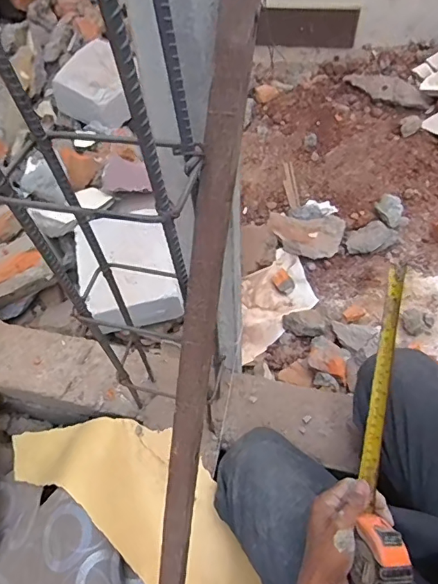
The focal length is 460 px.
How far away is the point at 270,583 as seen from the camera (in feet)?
1.78

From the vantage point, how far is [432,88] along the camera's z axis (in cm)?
130.0

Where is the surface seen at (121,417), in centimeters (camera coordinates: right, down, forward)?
(-16.7, 21.6, 78.0)

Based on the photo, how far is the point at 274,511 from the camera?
0.58 meters

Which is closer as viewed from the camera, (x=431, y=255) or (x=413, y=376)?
(x=413, y=376)

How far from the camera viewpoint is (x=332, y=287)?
1106mm

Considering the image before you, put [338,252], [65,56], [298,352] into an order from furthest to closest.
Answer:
[65,56]
[338,252]
[298,352]

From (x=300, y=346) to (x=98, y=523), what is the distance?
559 millimetres

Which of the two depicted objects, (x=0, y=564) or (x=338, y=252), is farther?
(x=338, y=252)

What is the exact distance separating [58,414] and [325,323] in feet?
1.94

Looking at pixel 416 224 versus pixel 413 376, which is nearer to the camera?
pixel 413 376

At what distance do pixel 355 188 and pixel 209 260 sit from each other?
981 millimetres

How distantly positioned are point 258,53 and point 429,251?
916mm

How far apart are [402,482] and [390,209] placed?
2.389 ft

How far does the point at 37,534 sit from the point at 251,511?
1.055 feet

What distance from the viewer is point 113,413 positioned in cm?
78.6

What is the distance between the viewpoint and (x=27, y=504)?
2.543ft

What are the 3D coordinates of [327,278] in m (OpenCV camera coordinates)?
(0.257, -0.031, 1.122)

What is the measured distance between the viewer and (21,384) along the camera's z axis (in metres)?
0.83

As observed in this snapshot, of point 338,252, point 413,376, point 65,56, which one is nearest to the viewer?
point 413,376

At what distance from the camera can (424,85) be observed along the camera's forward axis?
4.330 ft

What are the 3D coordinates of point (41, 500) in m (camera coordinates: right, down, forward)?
(-0.282, 0.331, 0.710)

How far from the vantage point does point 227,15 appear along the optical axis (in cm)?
31.3
